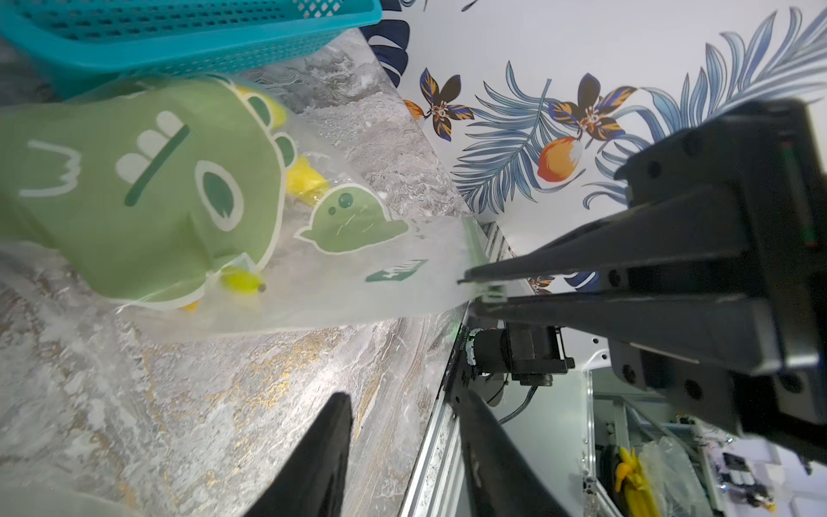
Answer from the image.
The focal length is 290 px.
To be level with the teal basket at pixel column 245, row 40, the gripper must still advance 19.5 centimeters.
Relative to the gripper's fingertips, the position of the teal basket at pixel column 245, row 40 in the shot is higher.
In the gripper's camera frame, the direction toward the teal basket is up.
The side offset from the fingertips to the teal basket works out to 12.1 centimeters left.
